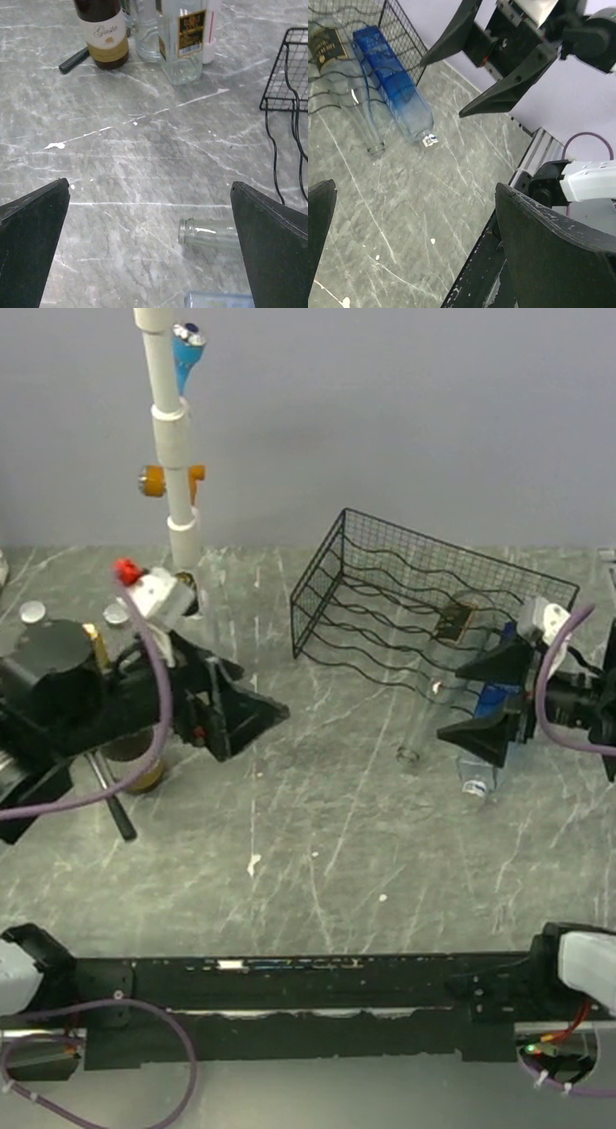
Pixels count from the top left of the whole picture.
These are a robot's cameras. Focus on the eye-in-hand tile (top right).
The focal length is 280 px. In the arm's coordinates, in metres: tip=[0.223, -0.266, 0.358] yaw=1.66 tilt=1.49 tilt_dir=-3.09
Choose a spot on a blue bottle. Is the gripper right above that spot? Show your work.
Blue bottle: pixel (395, 89)
Going straight down, the gripper lands at: (334, 284)
Error right in the image ≈ 0.042 m
Error up in the image ≈ 0.348 m
Image right, in the arm's axes = (cos(yaw), sin(yaw)) = (cos(1.66), sin(1.66)) = (-0.089, 0.996)
Image up, in the arm's axes = (-sin(yaw), cos(yaw)) = (-0.996, -0.089)
Move = error right × image right + error up × image up = 0.042 × (-0.089, 0.996) + 0.348 × (-0.996, -0.089) = (-0.350, 0.011) m
Target = tip + move = (0.223, -0.266) + (-0.350, 0.011) = (-0.127, -0.255) m
Length of the move = √((-0.350)² + 0.011²) = 0.350 m
Lined up (within 0.02 m)? 0.350 ≥ 0.02, so no
